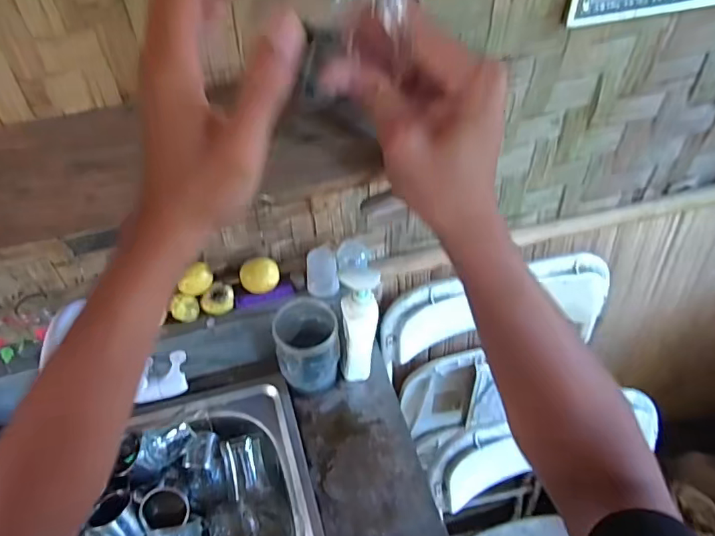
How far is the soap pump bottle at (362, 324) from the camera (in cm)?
75.9
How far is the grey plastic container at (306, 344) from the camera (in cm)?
81.3
